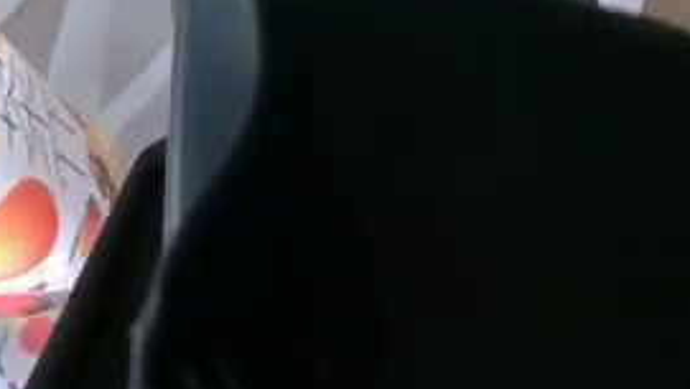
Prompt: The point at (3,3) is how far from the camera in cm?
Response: 25.8

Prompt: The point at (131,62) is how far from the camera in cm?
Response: 27.3

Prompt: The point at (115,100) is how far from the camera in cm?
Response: 26.9

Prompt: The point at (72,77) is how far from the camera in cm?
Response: 27.1

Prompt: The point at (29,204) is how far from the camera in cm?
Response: 16.9

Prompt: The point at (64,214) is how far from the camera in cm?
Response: 19.1

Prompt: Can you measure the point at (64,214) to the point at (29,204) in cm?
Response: 2.1

